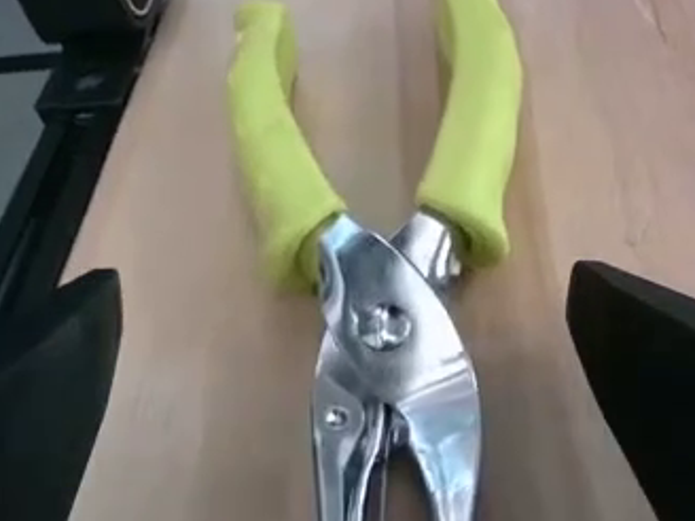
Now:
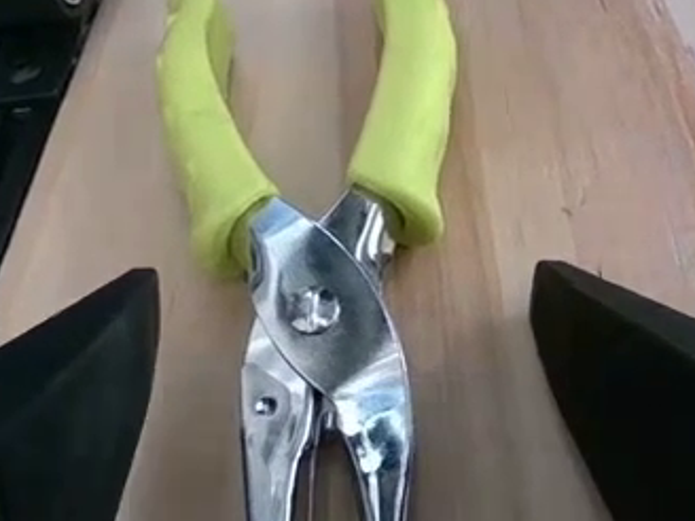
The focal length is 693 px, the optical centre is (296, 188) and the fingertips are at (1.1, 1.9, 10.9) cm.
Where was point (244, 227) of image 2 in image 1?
[314, 243]
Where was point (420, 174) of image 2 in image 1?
[487, 199]
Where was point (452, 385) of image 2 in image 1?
[521, 402]
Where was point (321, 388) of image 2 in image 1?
[391, 403]
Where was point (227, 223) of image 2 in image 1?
[297, 238]
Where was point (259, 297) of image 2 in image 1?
[329, 312]
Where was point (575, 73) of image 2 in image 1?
[636, 106]
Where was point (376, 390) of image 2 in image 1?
[446, 406]
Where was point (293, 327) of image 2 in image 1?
[363, 342]
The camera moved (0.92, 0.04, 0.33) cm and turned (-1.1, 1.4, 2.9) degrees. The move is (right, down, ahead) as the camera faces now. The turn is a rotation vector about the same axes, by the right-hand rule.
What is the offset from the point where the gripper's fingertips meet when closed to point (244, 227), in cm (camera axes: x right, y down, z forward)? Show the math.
In image 1: (314, 243)
Lens distortion: small
With the camera's turn undone = (314, 243) rotated by (1.1, -1.4, -2.9) degrees = (299, 229)
Shift in x = 299 − 244 = 55 px
Pixels from centre = 299 − 296 = 3 px
Depth = (focal length × move right − pixels from centre × move ahead) / shift = (693 × 0.92 − 3 × 0.33) / 55 = (637.56 − 0.99) / 55 = 636.57 / 55 = 11.6 cm
Right of the camera = (x − centre x) × depth / focal length = (244 − 296) × 11.6 / 693 = -0.9 cm
Down from the camera = (y − centre y) × depth / focal length = (227 − 188) × 11.6 / 693 = 0.7 cm
From the fingertips = (right, down, depth) − fingertips = (-0.9, 0.7, 11.6) − (1.1, 1.9, 10.9) = (-2.0, -1.2, 0.7) cm
Would closing now pinch that exact spot? maybe
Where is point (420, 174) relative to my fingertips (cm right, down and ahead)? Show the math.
In image 1: (487, 199)
Lens distortion: small
With the camera's turn undone = (487, 199) rotated by (1.1, -1.4, -2.9) degrees = (469, 176)
Shift in x = 469 − 420 = 49 px
Pixels from centre = 469 − 296 = 173 px
Depth = (focal length × move right − pixels from centre × move ahead) / shift = (693 × 0.92 − 173 × 0.33) / 49 = (637.56 − 57.09) / 49 = 580.47 / 49 = 11.8 cm
Right of the camera = (x − centre x) × depth / focal length = (420 − 296) × 11.8 / 693 = 2.1 cm
Down from the camera = (y − centre y) × depth / focal length = (174 − 188) × 11.8 / 693 = -0.2 cm
From the fingertips = (right, down, depth) − fingertips = (2.1, -0.2, 11.8) − (1.1, 1.9, 10.9) = (1.0, -2.1, 0.9) cm
Would closing now pinch that exact spot? no
